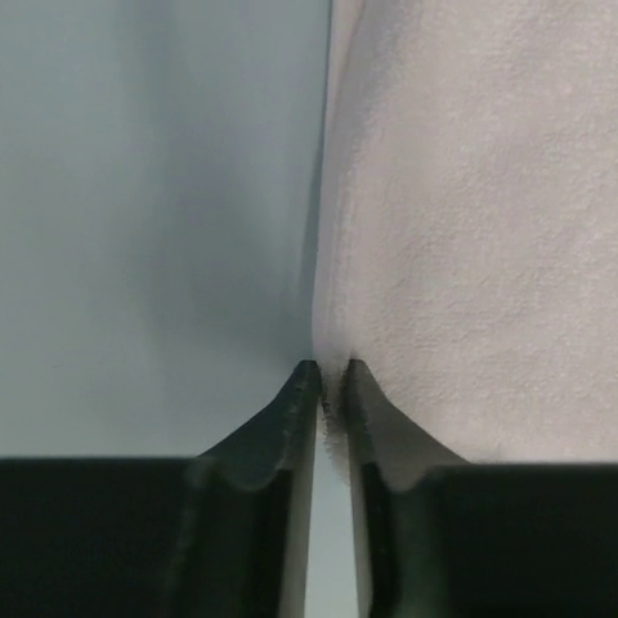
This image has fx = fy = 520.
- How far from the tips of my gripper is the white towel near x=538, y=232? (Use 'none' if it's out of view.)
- 7.2cm
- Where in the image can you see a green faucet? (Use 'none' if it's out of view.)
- none
